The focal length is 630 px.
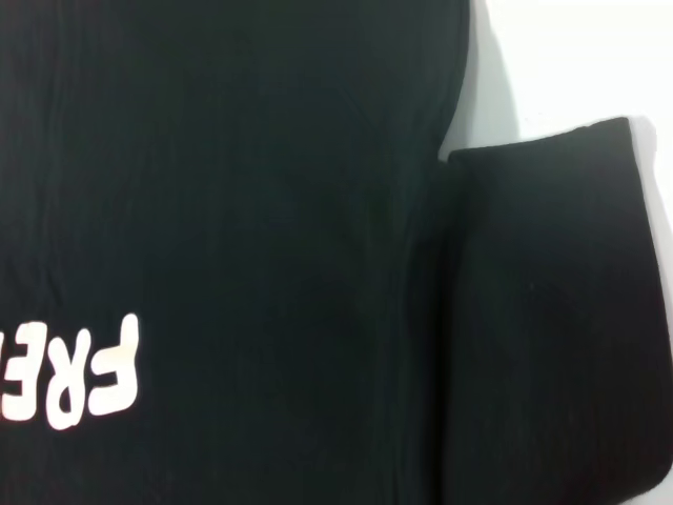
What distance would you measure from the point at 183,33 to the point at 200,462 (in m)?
0.23

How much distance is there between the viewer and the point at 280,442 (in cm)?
25.6

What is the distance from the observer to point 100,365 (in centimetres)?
32.7

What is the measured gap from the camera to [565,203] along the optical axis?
0.21 meters

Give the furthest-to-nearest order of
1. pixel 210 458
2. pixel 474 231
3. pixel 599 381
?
pixel 210 458 > pixel 474 231 > pixel 599 381

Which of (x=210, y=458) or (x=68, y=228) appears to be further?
(x=68, y=228)

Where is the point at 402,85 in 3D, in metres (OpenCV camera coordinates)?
(0.024, -0.069, 0.263)

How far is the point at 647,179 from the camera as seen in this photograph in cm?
20.2

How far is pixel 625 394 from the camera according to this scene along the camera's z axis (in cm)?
19.1

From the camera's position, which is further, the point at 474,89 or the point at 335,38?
the point at 335,38

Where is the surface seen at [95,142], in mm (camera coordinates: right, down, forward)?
(-145, -65, 377)

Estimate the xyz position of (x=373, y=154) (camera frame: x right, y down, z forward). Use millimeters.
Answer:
(13, -41, 263)

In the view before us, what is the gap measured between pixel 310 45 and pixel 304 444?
0.18m

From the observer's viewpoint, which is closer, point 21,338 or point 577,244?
point 577,244

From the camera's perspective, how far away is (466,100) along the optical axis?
246mm

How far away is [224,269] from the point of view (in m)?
0.29

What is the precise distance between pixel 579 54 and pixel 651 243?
0.07 meters

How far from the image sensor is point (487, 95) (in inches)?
9.49

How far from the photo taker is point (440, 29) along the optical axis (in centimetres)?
25.9

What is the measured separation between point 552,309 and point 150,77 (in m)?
0.26

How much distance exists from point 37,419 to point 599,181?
0.30m

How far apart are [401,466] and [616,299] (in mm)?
92

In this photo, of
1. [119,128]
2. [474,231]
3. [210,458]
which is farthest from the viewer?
[119,128]
